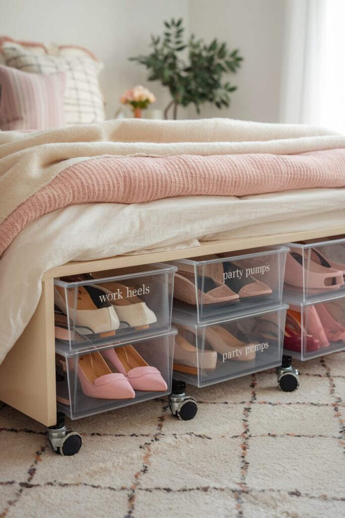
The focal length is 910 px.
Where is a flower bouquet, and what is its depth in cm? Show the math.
Location: (138, 99)
Edges: (121, 101), (155, 98)
Size in the image = √((155 − 121)² + (101 − 98)²) = 34 px
Physical size ≈ 13.7 cm
Distance = focal length × physical size / size in the image = 910 × 13.7 / 34 = 366.7 cm
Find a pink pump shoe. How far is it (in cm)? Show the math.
Location: (100, 379)
Edges: (59, 356), (132, 397)
Size in the image = √((132 − 59)² + (397 − 356)²) = 84 px
Physical size ≈ 16.5 cm
Distance = focal length × physical size / size in the image = 910 × 16.5 / 84 = 178.8 cm
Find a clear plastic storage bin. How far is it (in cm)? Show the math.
Location: (112, 304)
Edges: (56, 318), (171, 290)
Size in the image = √((171 − 56)² + (318 − 290)²) = 118 px
Physical size ≈ 23.8 cm
Distance = focal length × physical size / size in the image = 910 × 23.8 / 118 = 183.5 cm
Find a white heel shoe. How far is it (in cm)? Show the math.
Location: (87, 311)
Edges: (54, 292), (116, 329)
Size in the image = √((116 − 54)² + (329 − 292)²) = 72 px
Physical size ≈ 14.2 cm
Distance = focal length × physical size / size in the image = 910 × 14.2 / 72 = 179.5 cm
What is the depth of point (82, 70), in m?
3.222
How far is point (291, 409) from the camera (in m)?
1.936
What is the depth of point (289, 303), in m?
2.112
